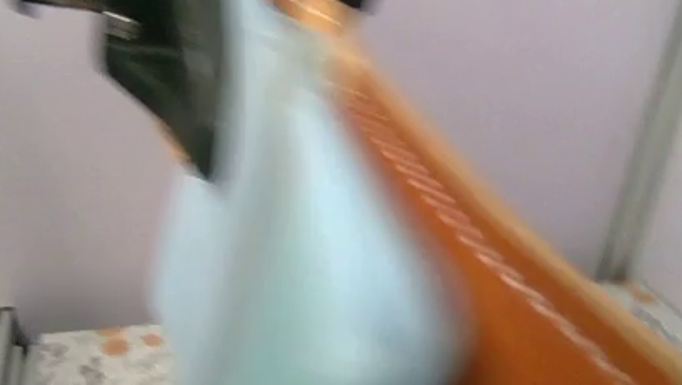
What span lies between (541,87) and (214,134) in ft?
2.321

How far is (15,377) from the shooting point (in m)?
0.650

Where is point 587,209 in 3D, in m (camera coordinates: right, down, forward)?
(0.288, 0.023, 0.893)

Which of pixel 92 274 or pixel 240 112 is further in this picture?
pixel 92 274

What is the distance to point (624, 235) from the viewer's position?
0.912m

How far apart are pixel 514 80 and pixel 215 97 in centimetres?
68.8

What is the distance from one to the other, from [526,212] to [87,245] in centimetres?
50.1

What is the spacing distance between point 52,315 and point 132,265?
110 mm

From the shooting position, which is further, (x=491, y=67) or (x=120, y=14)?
(x=491, y=67)

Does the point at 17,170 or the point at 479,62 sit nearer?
the point at 17,170

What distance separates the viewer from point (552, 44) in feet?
2.567

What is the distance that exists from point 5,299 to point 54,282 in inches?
2.22

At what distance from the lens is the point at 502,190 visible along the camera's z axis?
84.8cm

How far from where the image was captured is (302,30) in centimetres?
11.5

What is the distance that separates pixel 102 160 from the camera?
0.696m

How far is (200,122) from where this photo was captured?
0.141 meters

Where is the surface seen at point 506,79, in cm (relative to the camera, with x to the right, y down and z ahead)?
(16.7, -11.5, 78.5)

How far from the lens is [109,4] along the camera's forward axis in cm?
18.1

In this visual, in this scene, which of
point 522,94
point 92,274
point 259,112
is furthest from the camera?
point 522,94

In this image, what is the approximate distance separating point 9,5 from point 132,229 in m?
0.247

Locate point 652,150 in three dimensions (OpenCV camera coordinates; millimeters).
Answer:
(346, -43, 864)

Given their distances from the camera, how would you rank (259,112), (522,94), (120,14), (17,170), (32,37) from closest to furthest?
(259,112)
(120,14)
(32,37)
(17,170)
(522,94)

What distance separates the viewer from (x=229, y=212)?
0.137 meters
